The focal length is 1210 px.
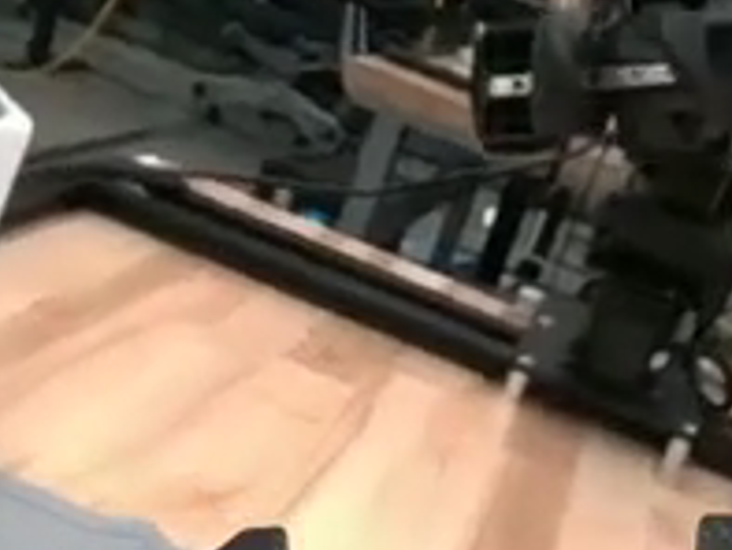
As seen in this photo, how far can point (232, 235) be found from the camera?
0.830m

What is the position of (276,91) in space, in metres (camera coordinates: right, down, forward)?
(-0.328, -0.670, 4.507)

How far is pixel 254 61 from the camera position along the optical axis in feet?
14.901

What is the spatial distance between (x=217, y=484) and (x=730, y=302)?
14.88 inches

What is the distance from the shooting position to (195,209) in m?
0.860

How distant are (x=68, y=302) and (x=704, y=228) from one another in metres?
0.367

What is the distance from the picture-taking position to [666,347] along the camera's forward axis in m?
0.768

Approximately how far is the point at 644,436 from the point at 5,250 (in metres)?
0.403

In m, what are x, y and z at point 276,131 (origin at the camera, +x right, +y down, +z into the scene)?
(-0.321, -0.508, 4.400)

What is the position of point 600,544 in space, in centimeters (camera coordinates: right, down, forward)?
(11.6, 13.4, 59.0)

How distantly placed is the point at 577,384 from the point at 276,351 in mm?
196

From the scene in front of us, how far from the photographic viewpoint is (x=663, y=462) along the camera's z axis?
2.395 feet

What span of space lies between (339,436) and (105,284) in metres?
0.177

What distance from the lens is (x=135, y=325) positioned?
0.652 metres

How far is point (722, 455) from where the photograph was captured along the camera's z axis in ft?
2.464

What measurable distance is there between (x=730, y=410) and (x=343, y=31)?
3435mm

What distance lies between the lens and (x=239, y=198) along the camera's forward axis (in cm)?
91.9

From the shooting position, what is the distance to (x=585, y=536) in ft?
1.950
